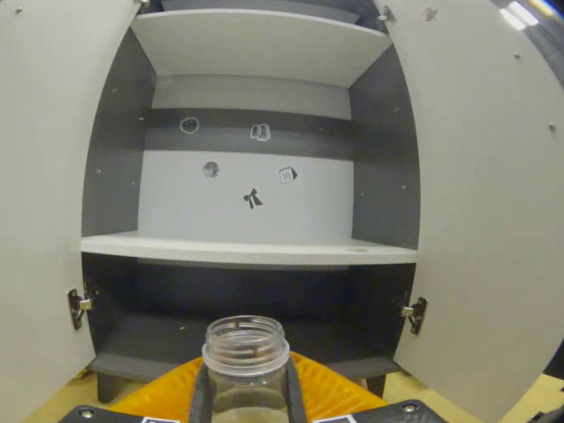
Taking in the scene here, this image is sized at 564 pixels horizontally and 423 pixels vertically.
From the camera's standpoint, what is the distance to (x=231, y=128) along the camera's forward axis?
1.960 feet

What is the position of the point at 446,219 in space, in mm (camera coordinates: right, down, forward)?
(225, 10, 318)

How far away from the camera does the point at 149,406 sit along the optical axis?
7.3cm

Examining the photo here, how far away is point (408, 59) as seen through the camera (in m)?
0.364

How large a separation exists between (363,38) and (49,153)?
57.2cm

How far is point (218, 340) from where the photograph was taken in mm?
109

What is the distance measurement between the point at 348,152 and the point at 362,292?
0.384 m

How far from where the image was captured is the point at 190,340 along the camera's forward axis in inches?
16.30

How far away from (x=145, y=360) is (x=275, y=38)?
705 millimetres

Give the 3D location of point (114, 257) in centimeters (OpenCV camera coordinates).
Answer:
(-28.6, 9.0, 39.2)

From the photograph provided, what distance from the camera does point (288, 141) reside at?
0.625 metres

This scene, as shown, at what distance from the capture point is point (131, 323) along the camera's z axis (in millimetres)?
429

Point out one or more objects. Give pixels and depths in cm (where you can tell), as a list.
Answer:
- upright clear bottle [246,409]
- cabinet [255,249]: 34.2 cm

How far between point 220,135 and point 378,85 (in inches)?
15.11

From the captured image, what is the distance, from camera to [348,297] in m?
0.590

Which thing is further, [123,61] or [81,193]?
[123,61]

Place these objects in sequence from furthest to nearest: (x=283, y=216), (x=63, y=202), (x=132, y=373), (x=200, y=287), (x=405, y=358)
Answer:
(x=283, y=216), (x=200, y=287), (x=405, y=358), (x=132, y=373), (x=63, y=202)

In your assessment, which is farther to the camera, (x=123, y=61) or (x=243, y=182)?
(x=243, y=182)
